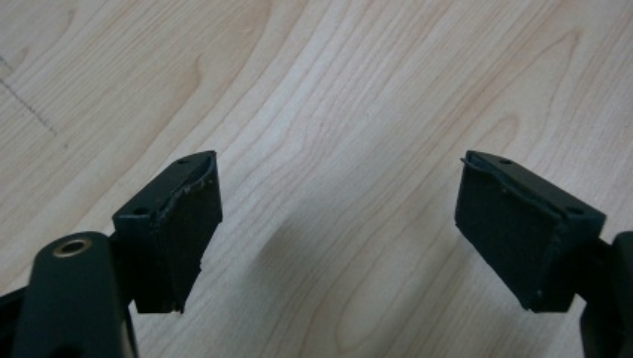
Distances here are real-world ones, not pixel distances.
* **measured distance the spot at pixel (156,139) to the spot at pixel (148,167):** 1.4 cm.
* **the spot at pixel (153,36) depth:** 16.7 cm.
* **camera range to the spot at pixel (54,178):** 14.3 cm.
